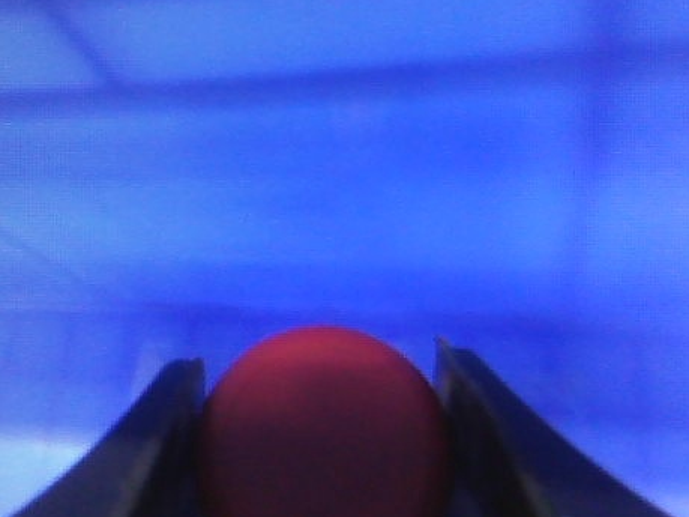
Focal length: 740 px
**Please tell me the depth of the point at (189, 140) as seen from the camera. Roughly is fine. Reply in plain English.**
In this image, the depth of the point at (189, 140) is roughly 13 centimetres.

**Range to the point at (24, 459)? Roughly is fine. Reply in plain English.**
Looking through the camera, the point at (24, 459) is about 23 centimetres away.

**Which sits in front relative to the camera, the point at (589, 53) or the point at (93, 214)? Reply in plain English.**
Of the point at (589, 53) and the point at (93, 214), nearest the camera position is the point at (589, 53).

